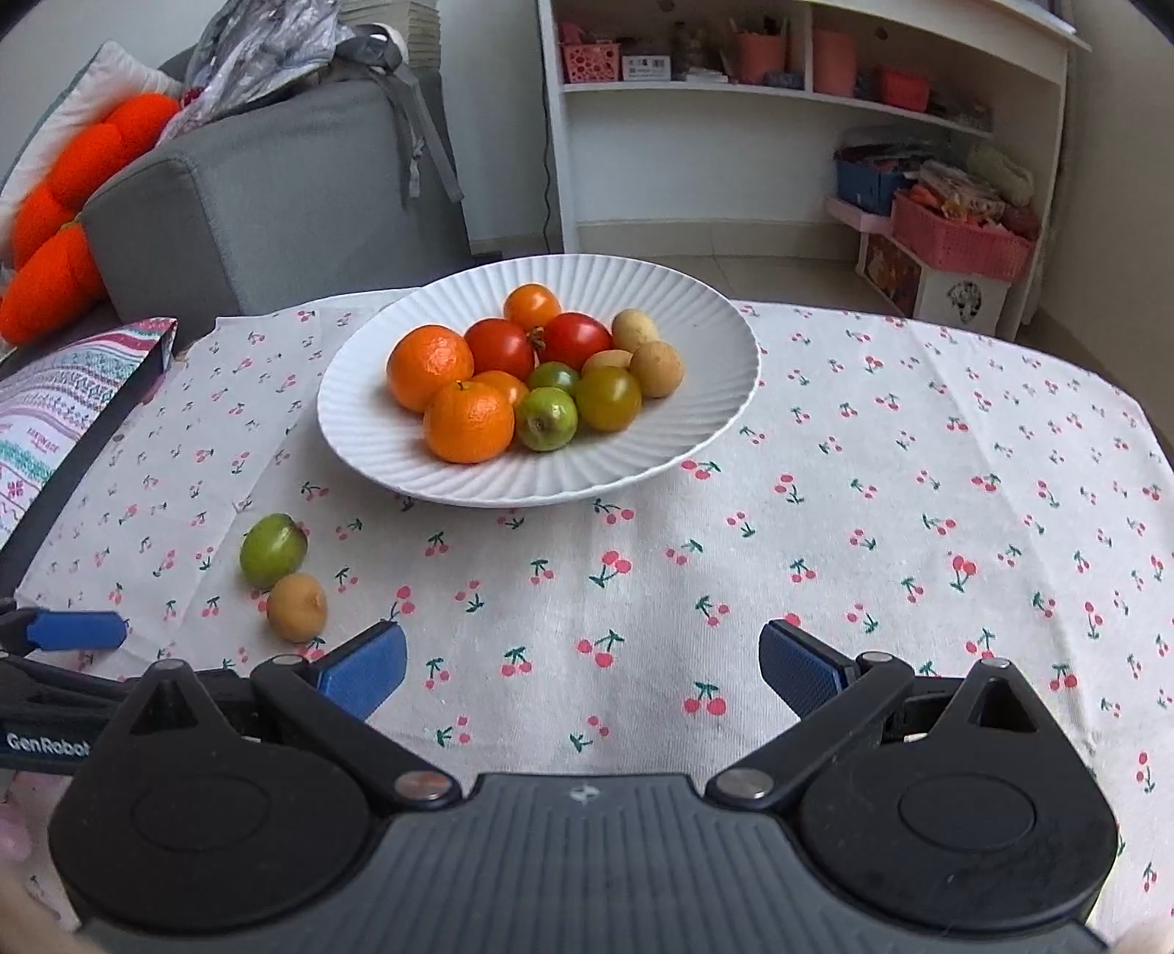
* **the tan round fruit seen at (658, 365) grasp width:** 2.2 cm
* **lens-to-tan round fruit seen at (658, 365) distance:** 23.1 cm
* **camera depth of the white ribbed plate:** 23.1 cm
